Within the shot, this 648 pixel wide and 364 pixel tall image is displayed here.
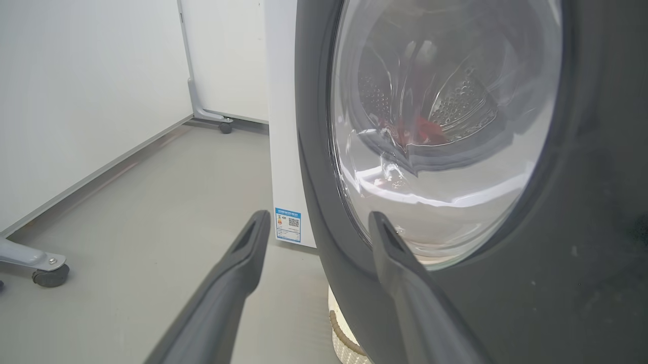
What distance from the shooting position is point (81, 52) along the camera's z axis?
0.602 meters

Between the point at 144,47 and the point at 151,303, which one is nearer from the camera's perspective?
the point at 151,303

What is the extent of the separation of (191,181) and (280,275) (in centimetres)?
48.3

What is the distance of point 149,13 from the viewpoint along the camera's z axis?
763mm

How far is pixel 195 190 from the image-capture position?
798 millimetres

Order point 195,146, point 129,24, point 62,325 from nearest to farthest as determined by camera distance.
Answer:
point 62,325 < point 129,24 < point 195,146

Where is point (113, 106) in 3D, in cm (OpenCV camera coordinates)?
(-64.4, -22.2, 72.9)

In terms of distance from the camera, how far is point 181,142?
1.032m

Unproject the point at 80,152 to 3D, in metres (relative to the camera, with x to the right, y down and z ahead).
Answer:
(-0.681, -0.074, 0.660)

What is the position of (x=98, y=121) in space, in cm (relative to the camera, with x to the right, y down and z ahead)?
(-65.7, -16.9, 69.2)

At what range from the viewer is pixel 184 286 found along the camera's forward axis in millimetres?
533

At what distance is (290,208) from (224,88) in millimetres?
721

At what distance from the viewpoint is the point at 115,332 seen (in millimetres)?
441

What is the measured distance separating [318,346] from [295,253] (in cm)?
22.1

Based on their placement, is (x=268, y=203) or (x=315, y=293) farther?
(x=268, y=203)

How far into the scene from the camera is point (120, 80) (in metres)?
0.729

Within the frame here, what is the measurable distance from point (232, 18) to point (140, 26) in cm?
29.0

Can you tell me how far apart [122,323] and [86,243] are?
0.273 meters

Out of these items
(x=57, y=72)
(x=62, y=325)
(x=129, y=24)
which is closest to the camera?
(x=62, y=325)

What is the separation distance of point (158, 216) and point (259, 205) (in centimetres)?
28.3

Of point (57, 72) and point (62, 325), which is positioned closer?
point (62, 325)

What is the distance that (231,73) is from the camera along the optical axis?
38.26 inches

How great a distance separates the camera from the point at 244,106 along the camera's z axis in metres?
1.051
